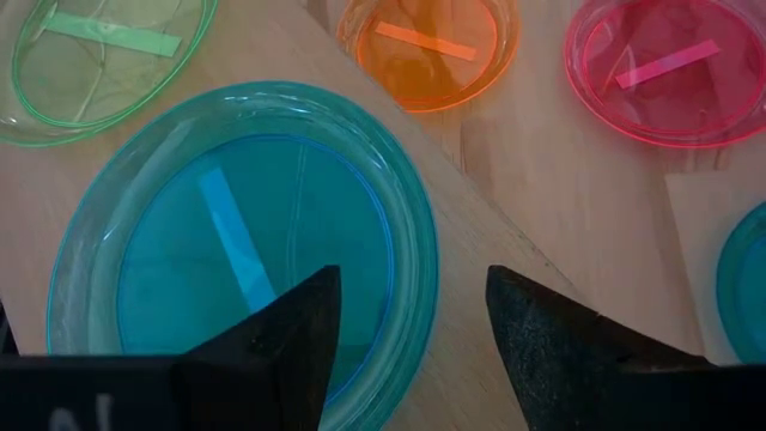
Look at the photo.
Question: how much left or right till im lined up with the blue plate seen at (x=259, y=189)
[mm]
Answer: It's 64mm to the left.

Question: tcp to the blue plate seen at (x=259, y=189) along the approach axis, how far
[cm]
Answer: About 6.1cm.

